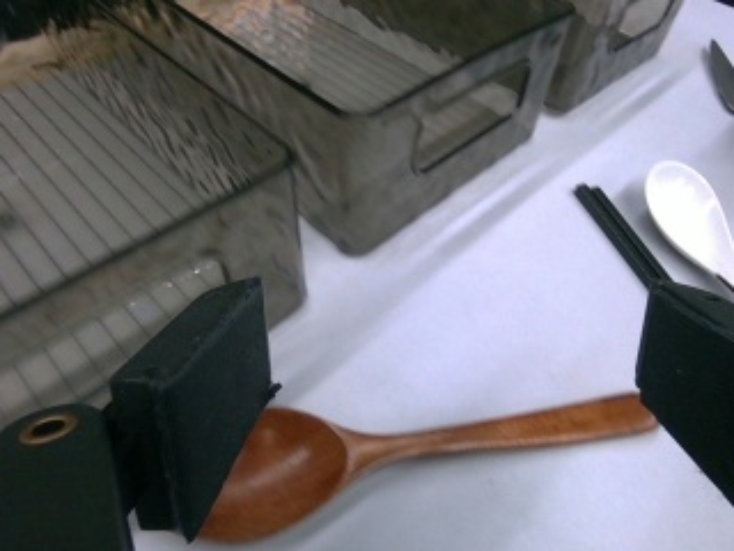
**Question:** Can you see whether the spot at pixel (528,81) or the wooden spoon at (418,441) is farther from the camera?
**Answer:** The spot at pixel (528,81)

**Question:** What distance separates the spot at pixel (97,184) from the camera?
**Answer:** Around 25.6 cm

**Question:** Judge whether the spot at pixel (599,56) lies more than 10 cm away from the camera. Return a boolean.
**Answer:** True

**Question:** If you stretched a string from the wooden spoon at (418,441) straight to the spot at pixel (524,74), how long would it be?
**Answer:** Around 18.1 cm

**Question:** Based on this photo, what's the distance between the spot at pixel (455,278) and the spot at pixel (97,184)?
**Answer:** Around 18.2 cm

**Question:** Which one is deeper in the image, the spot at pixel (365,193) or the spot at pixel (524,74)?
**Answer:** The spot at pixel (524,74)

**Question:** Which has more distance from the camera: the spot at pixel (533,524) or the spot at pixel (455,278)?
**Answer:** The spot at pixel (455,278)

